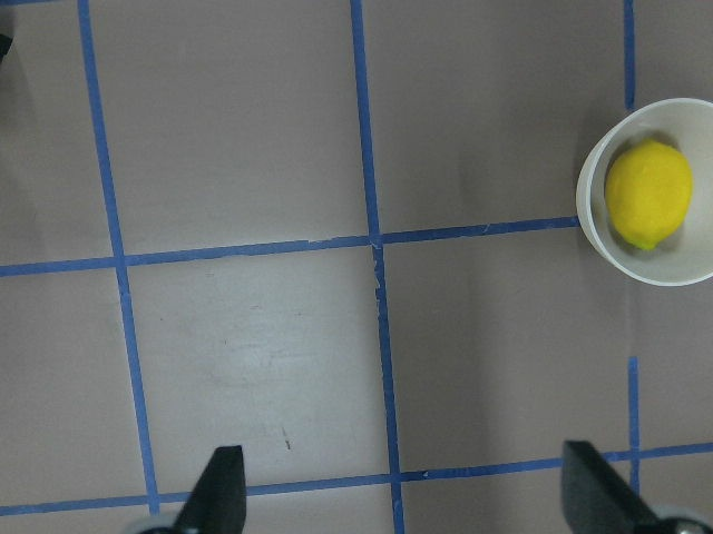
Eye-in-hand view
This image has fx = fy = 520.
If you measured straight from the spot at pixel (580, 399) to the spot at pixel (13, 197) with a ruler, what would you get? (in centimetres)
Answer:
56.8 cm
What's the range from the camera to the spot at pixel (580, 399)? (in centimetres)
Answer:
50.7 cm
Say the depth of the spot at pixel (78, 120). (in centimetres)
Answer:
46.2 cm
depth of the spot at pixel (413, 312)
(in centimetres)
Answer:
49.2 cm
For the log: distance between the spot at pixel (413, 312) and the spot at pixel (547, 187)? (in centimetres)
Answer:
17.0 cm
